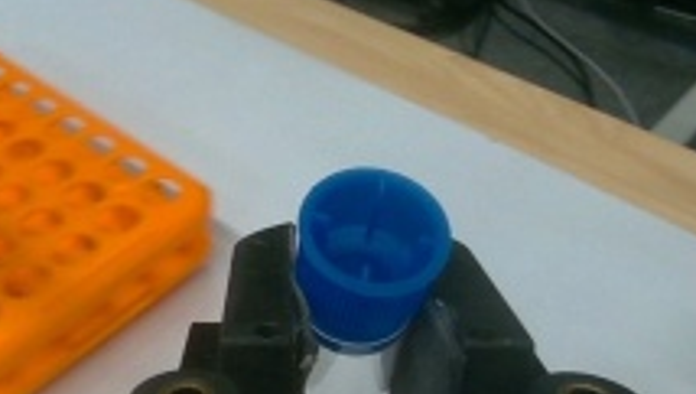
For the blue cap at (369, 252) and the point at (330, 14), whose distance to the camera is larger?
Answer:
The point at (330, 14) is further.
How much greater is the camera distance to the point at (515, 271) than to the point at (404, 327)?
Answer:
0.251 metres behind.
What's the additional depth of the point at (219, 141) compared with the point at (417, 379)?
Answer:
It's 0.312 metres deeper.
